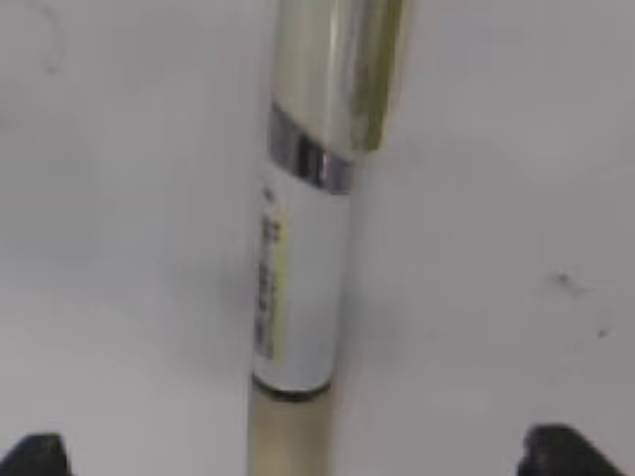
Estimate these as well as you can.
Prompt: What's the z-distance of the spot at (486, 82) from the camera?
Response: Roughly 153 millimeters from the viewpoint.

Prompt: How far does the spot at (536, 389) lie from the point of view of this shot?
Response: Roughly 173 millimeters from the viewpoint.

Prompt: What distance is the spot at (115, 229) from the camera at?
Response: That's 164 millimeters.

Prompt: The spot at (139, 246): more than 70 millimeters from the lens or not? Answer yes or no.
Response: yes

